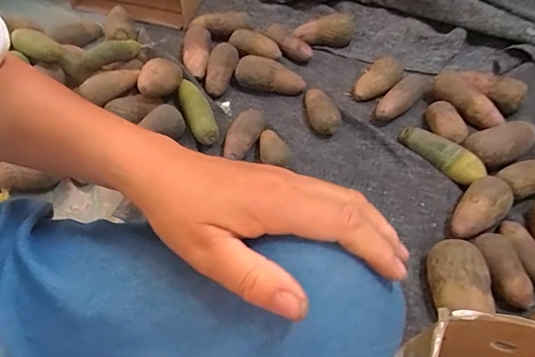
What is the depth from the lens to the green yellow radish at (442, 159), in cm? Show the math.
Edge pixels: (406, 127), (479, 178)
Real size parallel to the image plane ~ 18.5 cm
Size in the image = sqrt((479 - 406)**2 + (178 - 127)**2) = 89 px
Focal length ~ 420 px
Depth = focal length * real size / size in the image = 420 * 18.5 / 89 = 87.3 cm
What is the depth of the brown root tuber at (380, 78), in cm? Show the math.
Edge pixels: (354, 99), (399, 60)
Real size parallel to the image plane ~ 14.2 cm
Size in the image = sqrt((399 - 354)**2 + (99 - 60)**2) = 60 px
Depth = focal length * real size / size in the image = 420 * 14.2 / 60 = 99.4 cm
